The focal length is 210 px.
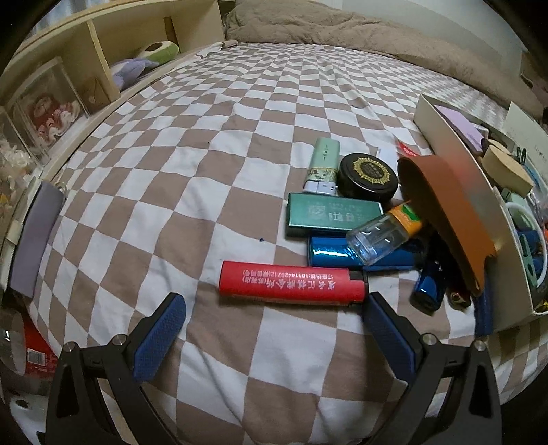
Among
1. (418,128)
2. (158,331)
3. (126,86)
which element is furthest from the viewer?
(126,86)

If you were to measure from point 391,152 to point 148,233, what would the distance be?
0.227m

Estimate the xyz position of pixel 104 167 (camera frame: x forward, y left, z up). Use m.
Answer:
(0.184, 0.200, 0.080)

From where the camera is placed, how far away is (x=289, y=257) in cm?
12.0

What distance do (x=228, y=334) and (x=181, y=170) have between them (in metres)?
0.139

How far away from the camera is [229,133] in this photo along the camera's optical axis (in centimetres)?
19.6

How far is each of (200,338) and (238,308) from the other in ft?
0.086

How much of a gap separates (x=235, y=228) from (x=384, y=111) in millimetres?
291

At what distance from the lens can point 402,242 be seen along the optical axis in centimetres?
10.7

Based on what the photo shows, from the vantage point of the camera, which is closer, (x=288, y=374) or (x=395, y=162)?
(x=288, y=374)

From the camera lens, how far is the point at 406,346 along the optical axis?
0.198ft

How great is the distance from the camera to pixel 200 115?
226 mm

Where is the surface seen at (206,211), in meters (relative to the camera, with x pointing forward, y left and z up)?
(0.140, 0.045, 0.016)

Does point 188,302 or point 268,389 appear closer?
point 268,389

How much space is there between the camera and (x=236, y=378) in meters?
0.085

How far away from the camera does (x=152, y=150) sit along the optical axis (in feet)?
0.623

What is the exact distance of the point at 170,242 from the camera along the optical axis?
127 mm

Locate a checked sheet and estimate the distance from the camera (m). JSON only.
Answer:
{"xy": [219, 164], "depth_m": 0.167}
